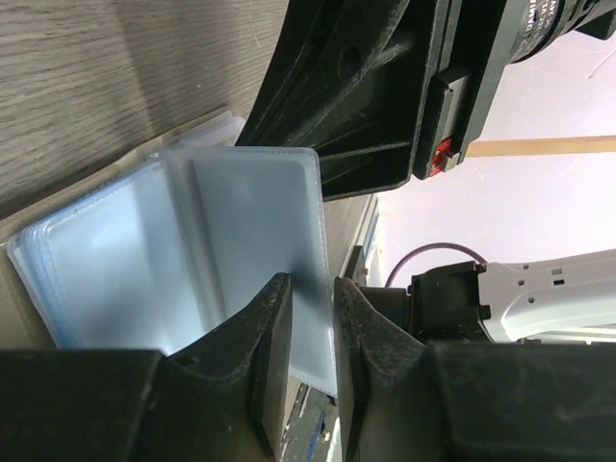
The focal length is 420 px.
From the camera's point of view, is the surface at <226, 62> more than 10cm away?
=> yep
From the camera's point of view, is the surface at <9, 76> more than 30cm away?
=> nope
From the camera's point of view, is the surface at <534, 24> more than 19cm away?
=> nope
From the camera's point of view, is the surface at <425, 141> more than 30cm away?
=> nope
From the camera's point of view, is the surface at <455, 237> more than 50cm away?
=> yep
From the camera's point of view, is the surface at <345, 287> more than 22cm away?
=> nope
